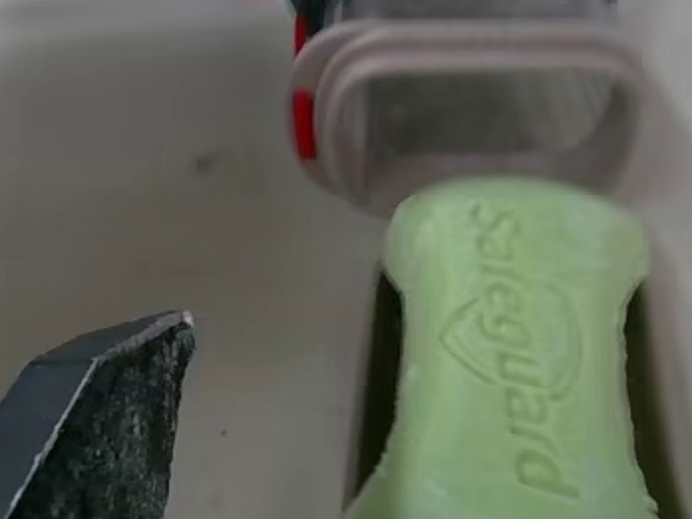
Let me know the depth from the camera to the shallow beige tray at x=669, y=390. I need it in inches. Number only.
5.9
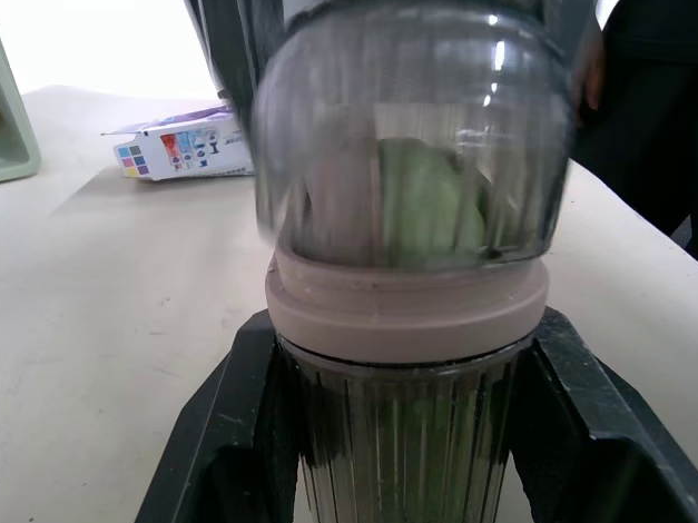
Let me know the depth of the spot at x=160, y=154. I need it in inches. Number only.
12.2
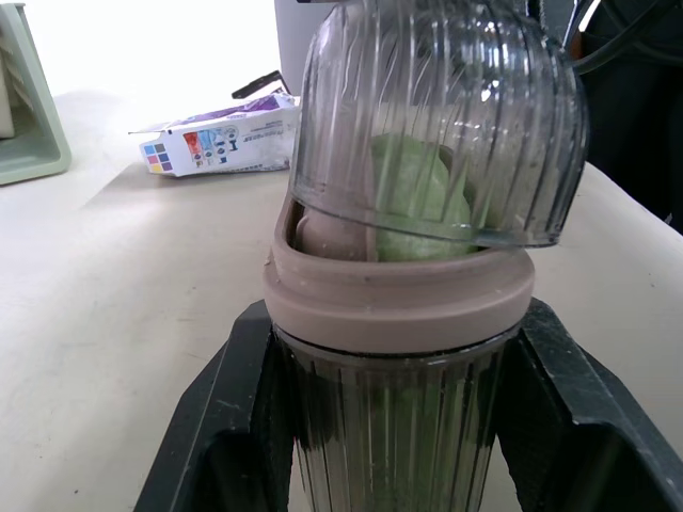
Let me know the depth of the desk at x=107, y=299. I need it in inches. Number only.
8.1
